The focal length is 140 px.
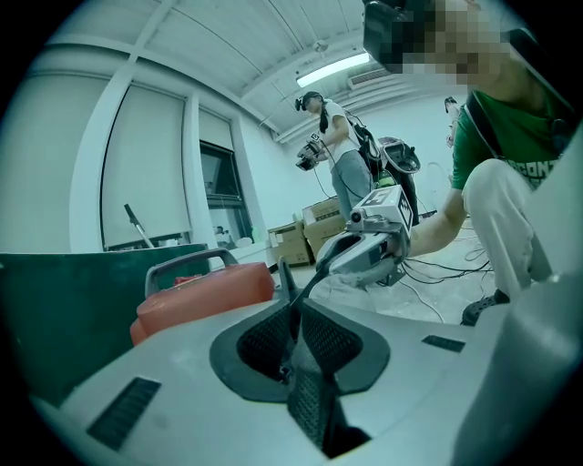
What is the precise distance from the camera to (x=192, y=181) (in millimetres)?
1101

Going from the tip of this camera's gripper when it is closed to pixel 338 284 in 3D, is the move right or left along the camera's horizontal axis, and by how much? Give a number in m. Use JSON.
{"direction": "right", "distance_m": 0.044}

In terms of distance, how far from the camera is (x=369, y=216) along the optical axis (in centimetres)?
21.6

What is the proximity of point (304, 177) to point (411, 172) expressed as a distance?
7.214 ft

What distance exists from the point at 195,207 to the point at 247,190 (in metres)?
0.871

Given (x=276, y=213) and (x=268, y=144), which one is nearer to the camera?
(x=276, y=213)

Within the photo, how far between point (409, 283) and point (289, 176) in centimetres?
280.8

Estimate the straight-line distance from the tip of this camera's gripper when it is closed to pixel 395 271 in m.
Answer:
0.199

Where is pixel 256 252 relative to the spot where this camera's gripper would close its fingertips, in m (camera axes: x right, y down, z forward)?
(-0.445, 0.182, 1.468)

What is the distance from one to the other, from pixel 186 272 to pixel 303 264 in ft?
4.203

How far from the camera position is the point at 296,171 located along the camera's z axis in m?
3.015

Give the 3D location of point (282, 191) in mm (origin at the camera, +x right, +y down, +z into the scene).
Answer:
(-199, -745, 2451)

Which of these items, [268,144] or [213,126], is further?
[268,144]

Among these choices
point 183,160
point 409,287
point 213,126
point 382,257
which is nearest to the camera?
point 382,257

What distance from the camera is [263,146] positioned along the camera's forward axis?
89.49 inches

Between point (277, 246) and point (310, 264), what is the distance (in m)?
0.461

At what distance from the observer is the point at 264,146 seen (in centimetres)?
230.5

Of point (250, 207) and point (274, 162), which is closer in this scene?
point (250, 207)

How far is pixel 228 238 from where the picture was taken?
5.409 feet

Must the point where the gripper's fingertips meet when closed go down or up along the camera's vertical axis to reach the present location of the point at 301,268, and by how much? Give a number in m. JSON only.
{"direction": "down", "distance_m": 0.361}

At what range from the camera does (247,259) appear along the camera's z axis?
143.7 centimetres

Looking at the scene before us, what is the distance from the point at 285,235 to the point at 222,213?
2.828ft

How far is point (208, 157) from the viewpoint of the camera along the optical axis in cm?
153.6

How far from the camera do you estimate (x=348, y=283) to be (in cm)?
15.3

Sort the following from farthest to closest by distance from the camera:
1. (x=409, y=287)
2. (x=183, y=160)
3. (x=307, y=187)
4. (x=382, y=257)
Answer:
(x=307, y=187), (x=183, y=160), (x=409, y=287), (x=382, y=257)

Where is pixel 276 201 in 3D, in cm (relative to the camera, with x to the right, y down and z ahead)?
(-28.1, -50.3, 220.6)

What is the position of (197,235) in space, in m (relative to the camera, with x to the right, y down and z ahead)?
(-0.910, 0.027, 1.153)
